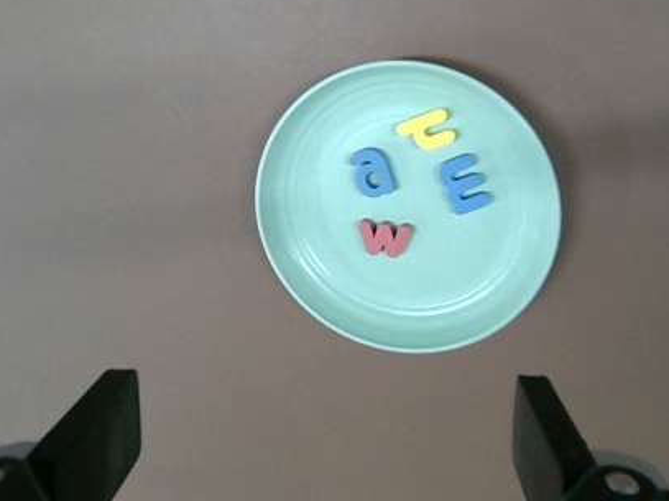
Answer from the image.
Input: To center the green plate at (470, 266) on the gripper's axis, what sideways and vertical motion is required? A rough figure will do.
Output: 8 centimeters right and 3 centimeters down
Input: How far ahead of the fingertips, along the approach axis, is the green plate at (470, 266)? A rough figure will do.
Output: 27 centimeters
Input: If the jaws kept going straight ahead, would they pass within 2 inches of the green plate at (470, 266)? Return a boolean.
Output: false
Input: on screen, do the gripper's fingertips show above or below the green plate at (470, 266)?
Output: below
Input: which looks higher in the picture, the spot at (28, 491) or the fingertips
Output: the fingertips
